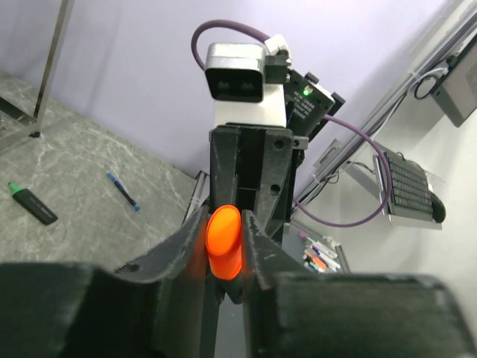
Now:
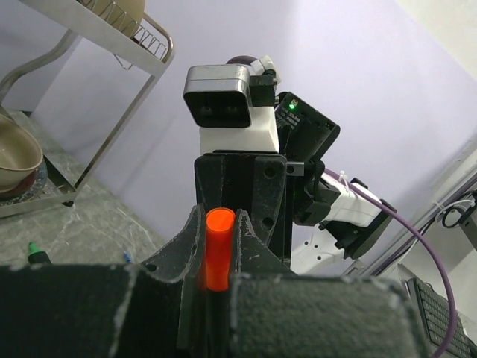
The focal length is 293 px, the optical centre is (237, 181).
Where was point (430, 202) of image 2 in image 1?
[407, 72]
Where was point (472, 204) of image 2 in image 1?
[445, 72]
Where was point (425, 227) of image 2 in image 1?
[399, 99]
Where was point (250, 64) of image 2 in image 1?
moved
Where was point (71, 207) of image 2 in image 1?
[39, 138]
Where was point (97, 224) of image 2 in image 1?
[72, 149]
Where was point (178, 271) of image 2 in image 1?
on the gripper
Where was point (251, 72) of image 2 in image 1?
moved
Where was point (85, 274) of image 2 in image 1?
on the gripper
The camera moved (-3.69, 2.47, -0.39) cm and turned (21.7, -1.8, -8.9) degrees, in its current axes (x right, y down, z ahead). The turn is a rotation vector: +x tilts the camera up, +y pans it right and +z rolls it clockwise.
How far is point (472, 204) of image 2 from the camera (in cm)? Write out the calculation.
Same point in image 1: (445, 72)
Lens distortion: small
With the camera's turn undone = (445, 72) rotated by (-21.7, 1.8, 8.9) degrees = (455, 219)
Shift in x = 455 − 472 = -17 px
Pixels from centre = 455 − 237 = 218 px
Depth = (focal length × move right − pixels from centre × move ahead) ÷ shift = (293 × (-3.69) − 218 × (-0.39)) ÷ (-17) = (-1081.17 − (-85.02)) ÷ (-17) = -996.15 ÷ (-17) = 58.6 cm
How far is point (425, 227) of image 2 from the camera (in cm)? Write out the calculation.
Same point in image 1: (399, 99)
Lens distortion: small
With the camera's turn undone = (399, 99) rotated by (-21.7, 1.8, 8.9) degrees = (411, 238)
Shift in x = 411 − 425 = -14 px
Pixels from centre = 411 − 237 = 174 px
Depth = (focal length × move right − pixels from centre × move ahead) ÷ shift = (293 × (-3.69) − 174 × (-0.39)) ÷ (-14) = (-1081.17 − (-67.86)) ÷ (-14) = -1013.31 ÷ (-14) = 72.4 cm
